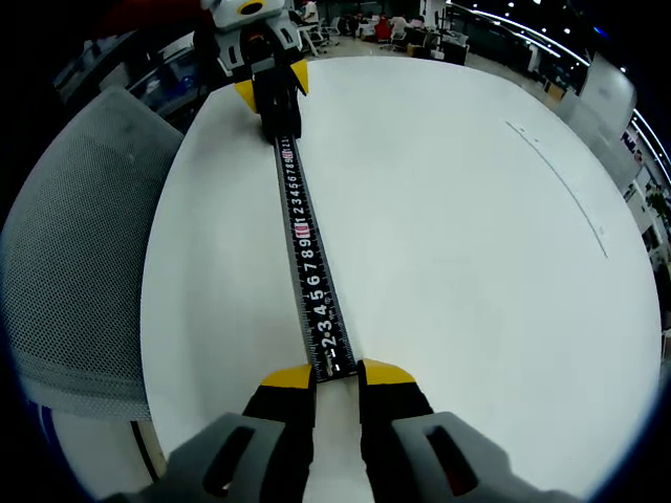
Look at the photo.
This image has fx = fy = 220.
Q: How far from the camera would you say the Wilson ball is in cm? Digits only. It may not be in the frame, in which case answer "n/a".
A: n/a
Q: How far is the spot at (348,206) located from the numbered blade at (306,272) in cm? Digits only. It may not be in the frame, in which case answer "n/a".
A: 6.9
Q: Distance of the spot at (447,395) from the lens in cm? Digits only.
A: 11.4
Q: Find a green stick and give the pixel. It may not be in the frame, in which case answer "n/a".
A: n/a
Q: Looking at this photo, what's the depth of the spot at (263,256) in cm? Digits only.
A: 16.5
